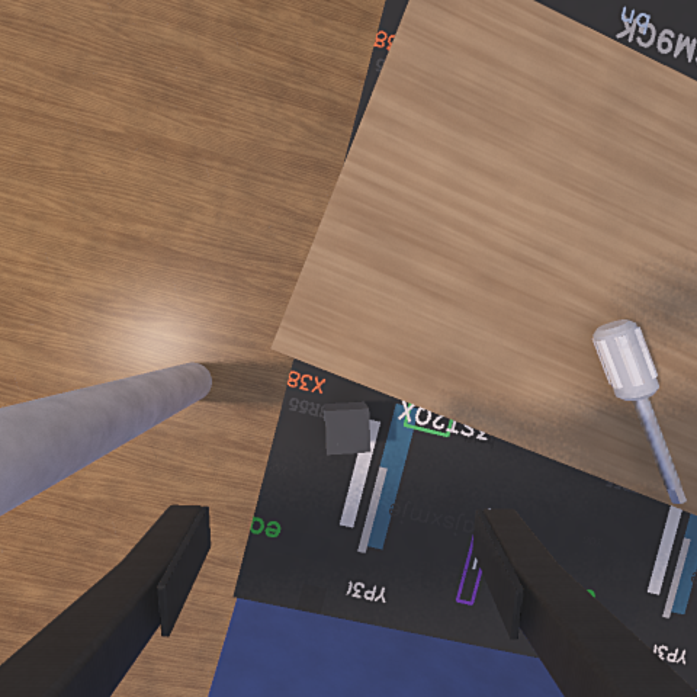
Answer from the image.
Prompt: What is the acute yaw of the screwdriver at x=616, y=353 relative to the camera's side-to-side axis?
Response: Roughly 67°.

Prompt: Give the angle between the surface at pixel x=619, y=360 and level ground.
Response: Roughly 53°.

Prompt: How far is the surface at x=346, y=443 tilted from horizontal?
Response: Roughly 0°.

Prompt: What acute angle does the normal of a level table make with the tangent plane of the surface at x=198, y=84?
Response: Roughly 90°.

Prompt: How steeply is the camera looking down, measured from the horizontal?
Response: Roughly 85°.

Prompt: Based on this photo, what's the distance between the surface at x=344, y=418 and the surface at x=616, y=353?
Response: Roughly 0.160 metres.

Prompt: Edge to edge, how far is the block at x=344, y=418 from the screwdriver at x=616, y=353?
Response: Roughly 0.141 metres.

